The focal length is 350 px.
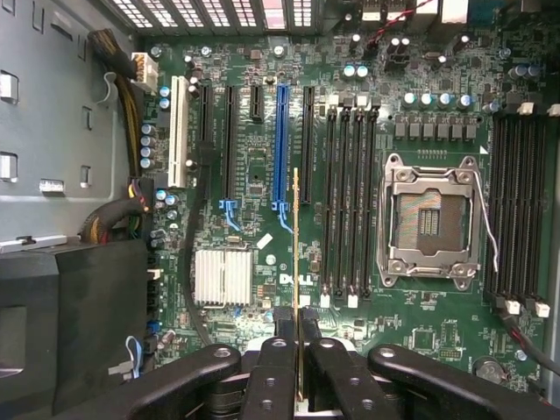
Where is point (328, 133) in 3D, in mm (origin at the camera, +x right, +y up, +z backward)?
(37, 59, -269)

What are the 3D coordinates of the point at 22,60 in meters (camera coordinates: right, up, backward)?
(-0.130, 0.075, -0.173)

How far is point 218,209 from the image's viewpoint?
10.99 inches

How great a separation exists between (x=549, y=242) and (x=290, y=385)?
26.7 cm

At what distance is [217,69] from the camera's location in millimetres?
277

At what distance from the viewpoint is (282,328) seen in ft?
0.424

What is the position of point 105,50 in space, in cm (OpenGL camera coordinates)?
(-11.0, 10.0, -21.6)

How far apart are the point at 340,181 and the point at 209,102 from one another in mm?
120

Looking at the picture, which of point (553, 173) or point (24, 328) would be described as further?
point (553, 173)

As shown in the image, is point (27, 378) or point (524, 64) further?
point (524, 64)

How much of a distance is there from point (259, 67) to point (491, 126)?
0.603ft

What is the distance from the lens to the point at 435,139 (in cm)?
26.4

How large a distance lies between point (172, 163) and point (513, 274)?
0.273 meters

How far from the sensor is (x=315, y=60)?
0.271 m

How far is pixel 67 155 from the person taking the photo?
0.207m

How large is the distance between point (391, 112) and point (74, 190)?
0.754ft

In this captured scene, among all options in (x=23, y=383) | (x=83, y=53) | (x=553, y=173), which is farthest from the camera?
(x=553, y=173)

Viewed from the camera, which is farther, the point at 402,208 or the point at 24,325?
the point at 402,208

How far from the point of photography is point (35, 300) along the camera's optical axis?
160 mm

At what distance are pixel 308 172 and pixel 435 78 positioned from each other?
120mm

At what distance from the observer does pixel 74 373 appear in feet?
0.595

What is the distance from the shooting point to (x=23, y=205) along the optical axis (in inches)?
6.91

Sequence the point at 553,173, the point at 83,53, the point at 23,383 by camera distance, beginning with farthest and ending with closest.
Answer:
the point at 553,173 → the point at 83,53 → the point at 23,383
